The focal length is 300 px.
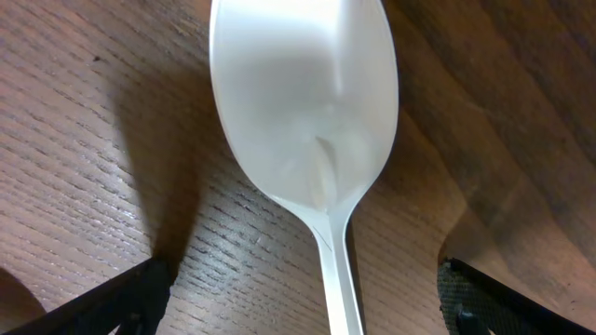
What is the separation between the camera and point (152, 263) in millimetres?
87

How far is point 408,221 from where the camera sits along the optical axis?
3.61 inches

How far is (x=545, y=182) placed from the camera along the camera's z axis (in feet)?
0.288

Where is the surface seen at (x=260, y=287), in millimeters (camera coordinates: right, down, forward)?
(-13, 40, 101)

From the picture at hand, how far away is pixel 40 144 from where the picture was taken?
0.076 metres

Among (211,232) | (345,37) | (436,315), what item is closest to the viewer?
(345,37)

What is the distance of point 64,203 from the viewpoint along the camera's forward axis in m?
0.084

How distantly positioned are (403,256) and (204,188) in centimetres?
6.6

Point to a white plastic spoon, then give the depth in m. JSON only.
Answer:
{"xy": [307, 121], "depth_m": 0.072}

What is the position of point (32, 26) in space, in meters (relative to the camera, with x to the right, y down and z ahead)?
(-0.058, -0.030, 0.064)

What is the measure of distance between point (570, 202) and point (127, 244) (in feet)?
0.444

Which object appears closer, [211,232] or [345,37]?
[345,37]

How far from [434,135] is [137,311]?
0.301 feet

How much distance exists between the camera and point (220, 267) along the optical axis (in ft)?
0.314

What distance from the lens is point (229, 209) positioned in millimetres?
87

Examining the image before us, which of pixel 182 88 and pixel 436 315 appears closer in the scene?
pixel 182 88

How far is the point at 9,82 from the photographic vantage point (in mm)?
69
